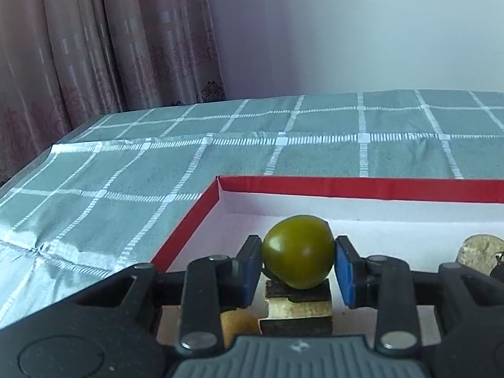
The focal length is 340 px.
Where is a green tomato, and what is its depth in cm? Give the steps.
Position in the image: (297, 249)
Opposite edges: (297, 215), (297, 288)
Size in the image = 288 - 215 = 73 px
Actual size ≈ 3.2 cm
Distance from the camera = focal length · actual size / size in the image = 340 · 3.2 / 73 = 14.9 cm
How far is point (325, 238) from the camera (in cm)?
14.3
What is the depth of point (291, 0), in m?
1.007
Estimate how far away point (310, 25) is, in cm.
103.1
